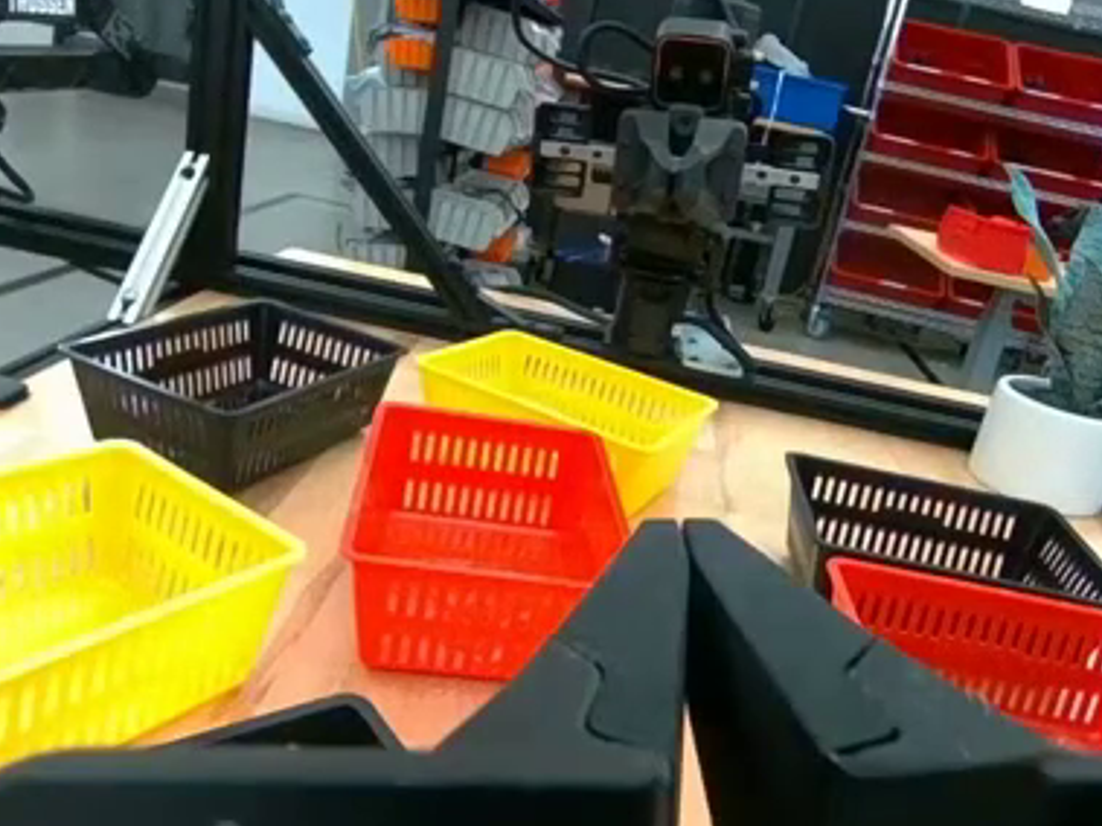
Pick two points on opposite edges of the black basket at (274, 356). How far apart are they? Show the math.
Actual span ≈ 15.9 cm
Opposite edges: (93, 431), (396, 359)
Span in the image = √((396 − 93)² + (431 − 359)²) = 311 px
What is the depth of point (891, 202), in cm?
422.7
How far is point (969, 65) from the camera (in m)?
4.055
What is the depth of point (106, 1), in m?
0.896
